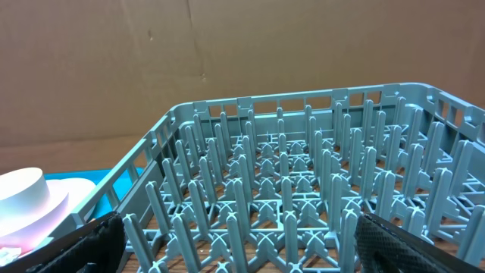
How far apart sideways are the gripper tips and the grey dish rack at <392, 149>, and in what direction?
right 8.6in

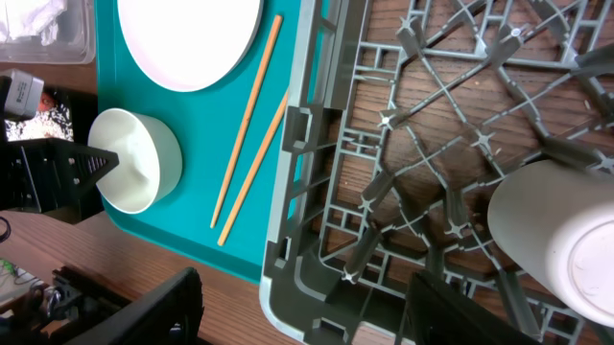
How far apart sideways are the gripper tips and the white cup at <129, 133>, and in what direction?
left 8.5in

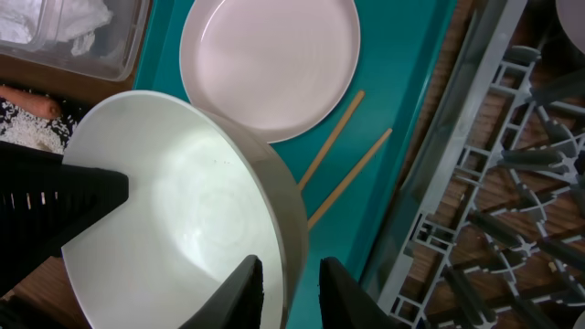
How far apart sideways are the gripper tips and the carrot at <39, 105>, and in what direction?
left 12.6in

